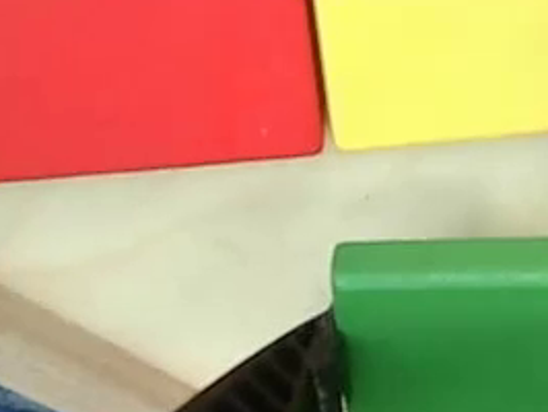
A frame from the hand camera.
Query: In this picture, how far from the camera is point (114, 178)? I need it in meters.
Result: 0.130 meters
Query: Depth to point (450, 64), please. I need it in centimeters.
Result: 10.8 centimeters
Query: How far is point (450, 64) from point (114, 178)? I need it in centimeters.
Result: 4.9 centimeters
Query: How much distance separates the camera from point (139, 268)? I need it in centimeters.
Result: 13.8 centimeters
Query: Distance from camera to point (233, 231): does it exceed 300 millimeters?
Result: nope
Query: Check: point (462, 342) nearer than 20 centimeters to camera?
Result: yep
